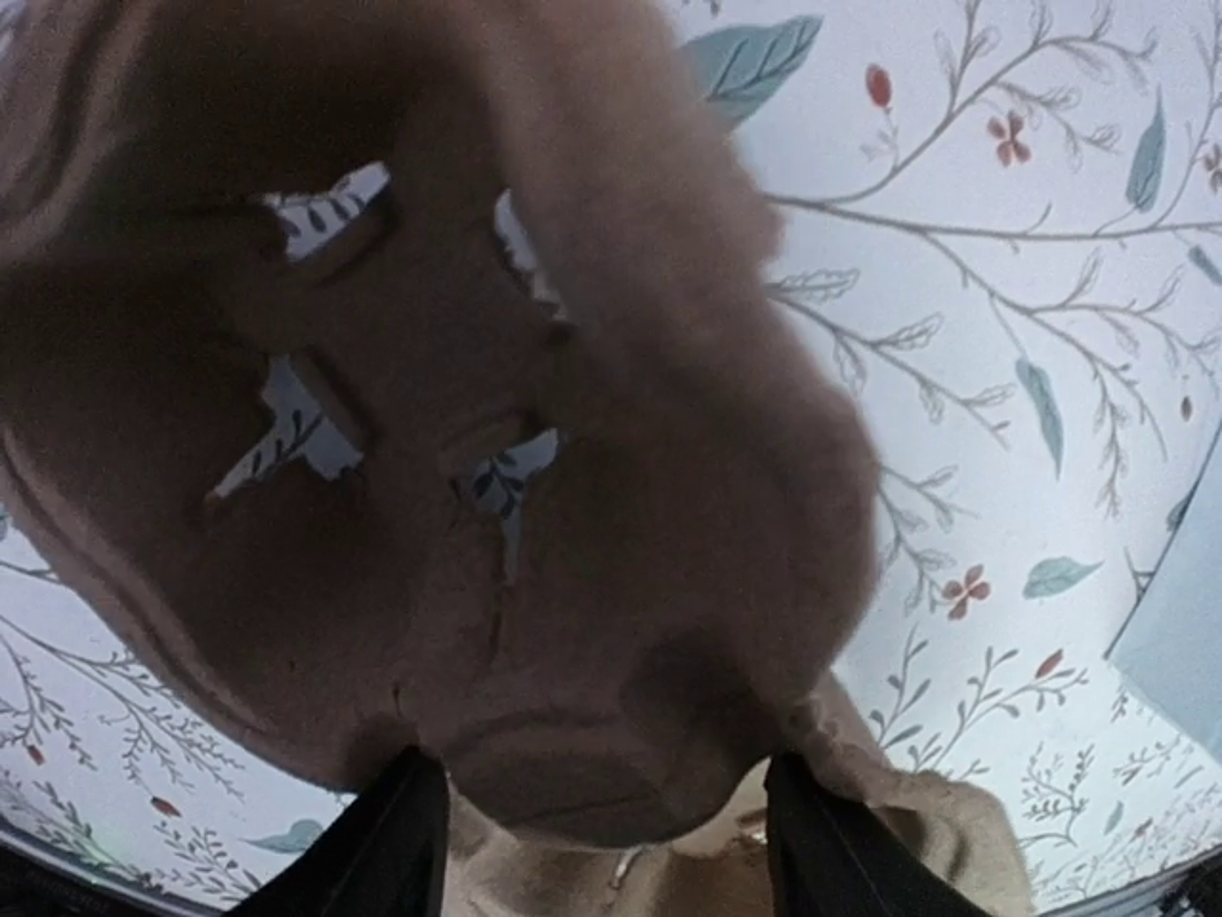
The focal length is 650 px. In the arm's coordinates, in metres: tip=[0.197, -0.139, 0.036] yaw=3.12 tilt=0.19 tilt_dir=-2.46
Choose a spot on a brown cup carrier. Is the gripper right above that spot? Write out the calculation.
Brown cup carrier: at (340, 621)
Where the gripper would land: (605, 768)
Gap right in the image ≈ -0.041 m
Gap up in the image ≈ 0.020 m
Image right, in the arm's axes = (cos(yaw), sin(yaw)) = (cos(3.12), sin(3.12)) = (-1.000, 0.022)
Image up, in the arm's axes = (-sin(yaw), cos(yaw)) = (-0.022, -1.000)
Move = gap right · image right + gap up · image up = -0.041 · (-1.000, 0.022) + 0.020 · (-0.022, -1.000) = (0.041, -0.021) m
New position = tip + move = (0.197, -0.139) + (0.041, -0.021) = (0.238, -0.160) m
Length of the move = √(0.041² + (-0.021)²) = 0.046 m
Lined up (within 0.02 m)? 0.046 ≥ 0.02, so no
